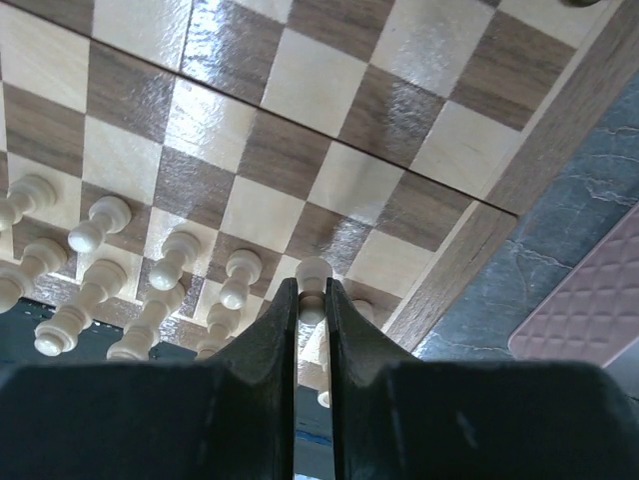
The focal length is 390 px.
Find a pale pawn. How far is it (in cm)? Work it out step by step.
Location: (105, 277)
Endpoints: (42, 352), (118, 265)
Apparent size = sqrt((118 - 42)**2 + (352 - 265)**2) = 116 px
True size ~ 4.9 cm
Depth = focal length * true size / apparent size = 390 * 4.9 / 116 = 16.5 cm
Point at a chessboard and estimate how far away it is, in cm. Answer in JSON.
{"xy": [278, 135], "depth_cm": 14.8}
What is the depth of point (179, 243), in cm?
17.3
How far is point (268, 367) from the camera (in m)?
0.072
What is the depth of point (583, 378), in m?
0.034
